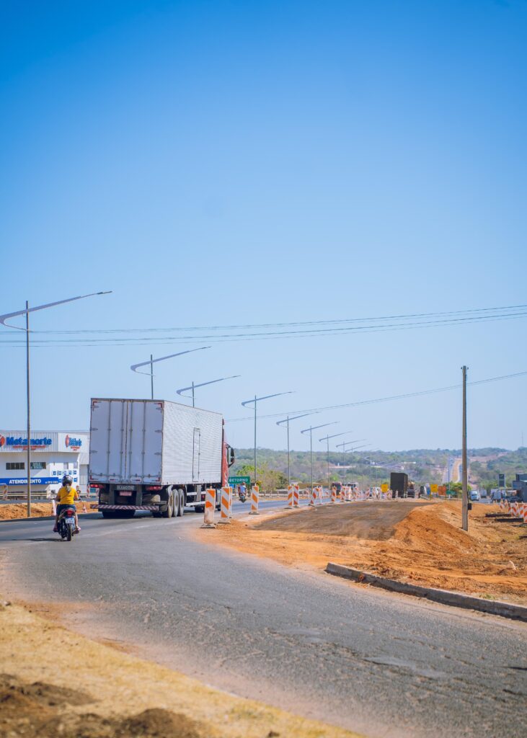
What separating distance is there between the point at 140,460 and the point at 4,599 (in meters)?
21.9

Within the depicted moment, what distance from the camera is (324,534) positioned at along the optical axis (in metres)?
27.6

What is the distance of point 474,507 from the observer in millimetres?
76312

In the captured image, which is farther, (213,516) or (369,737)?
(213,516)

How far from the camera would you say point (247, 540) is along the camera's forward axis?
23.8 metres

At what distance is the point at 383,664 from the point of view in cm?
785

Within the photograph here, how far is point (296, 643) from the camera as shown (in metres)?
8.71

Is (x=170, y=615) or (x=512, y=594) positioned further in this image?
(x=512, y=594)

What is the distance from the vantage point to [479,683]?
726 centimetres

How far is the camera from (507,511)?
59906 mm

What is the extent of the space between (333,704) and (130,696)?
161 cm

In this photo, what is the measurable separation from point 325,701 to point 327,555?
13254 mm

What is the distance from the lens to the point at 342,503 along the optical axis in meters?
61.7

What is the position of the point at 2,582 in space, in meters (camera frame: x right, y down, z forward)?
(-4.16, 3.41, 13.08)

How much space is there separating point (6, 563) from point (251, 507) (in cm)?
2549

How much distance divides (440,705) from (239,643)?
2.71 metres

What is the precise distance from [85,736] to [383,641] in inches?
182

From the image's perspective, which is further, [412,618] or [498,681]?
[412,618]

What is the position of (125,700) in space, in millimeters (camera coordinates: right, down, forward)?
(-1008, 2425, 6004)

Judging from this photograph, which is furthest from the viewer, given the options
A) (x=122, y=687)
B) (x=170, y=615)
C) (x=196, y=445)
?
(x=196, y=445)

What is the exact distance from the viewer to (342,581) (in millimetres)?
14445

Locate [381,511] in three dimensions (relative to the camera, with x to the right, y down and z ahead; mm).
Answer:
(6590, 7936, 45719)

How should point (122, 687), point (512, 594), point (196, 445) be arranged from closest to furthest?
point (122, 687), point (512, 594), point (196, 445)
